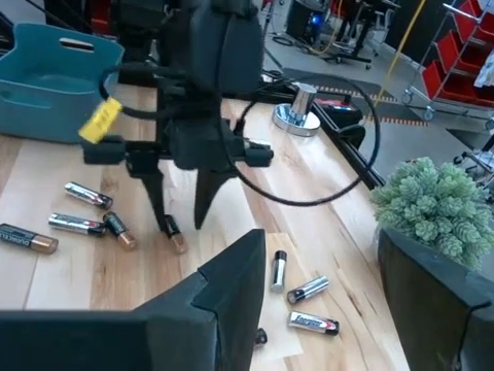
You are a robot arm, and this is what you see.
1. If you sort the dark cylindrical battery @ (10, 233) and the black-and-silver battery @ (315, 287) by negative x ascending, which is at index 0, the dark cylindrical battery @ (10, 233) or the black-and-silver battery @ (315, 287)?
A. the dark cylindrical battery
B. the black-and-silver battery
B
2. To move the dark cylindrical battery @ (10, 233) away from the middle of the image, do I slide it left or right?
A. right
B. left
B
